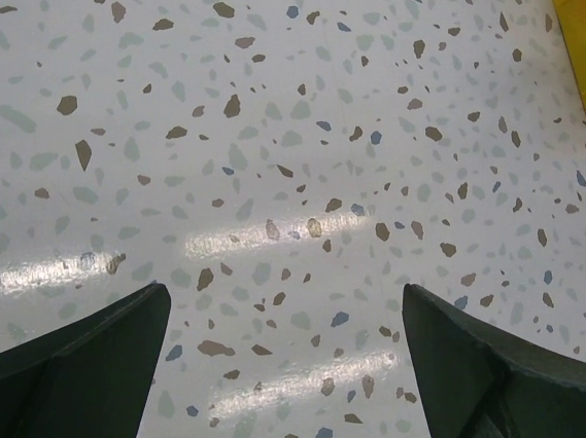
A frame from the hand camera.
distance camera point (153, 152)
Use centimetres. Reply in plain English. Looks like 35.7 centimeters.
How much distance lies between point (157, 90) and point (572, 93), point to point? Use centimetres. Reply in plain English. Looks like 50.1 centimeters.
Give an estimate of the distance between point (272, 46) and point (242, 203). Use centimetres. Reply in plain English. Estimated: 16.5 centimeters.
